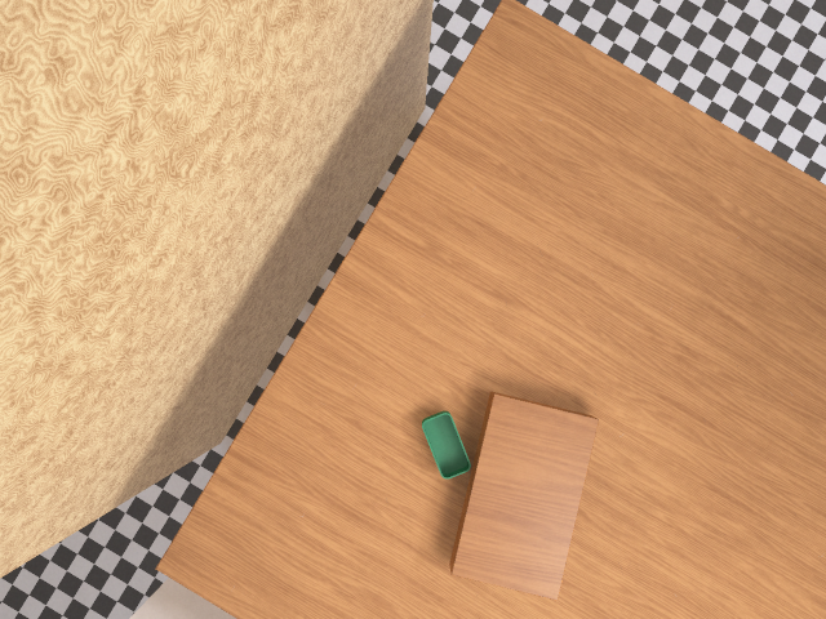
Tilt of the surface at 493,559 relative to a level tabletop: 0°
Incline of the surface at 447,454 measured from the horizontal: 0°
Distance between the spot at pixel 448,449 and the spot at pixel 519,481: 10.8 centimetres
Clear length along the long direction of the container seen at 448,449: 8.3 centimetres
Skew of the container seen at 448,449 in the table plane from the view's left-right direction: 68°
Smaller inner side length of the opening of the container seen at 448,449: 4.0 centimetres
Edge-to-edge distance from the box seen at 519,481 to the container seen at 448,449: 0.6 centimetres
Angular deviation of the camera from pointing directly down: 2°
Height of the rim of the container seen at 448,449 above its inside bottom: 2.1 centimetres
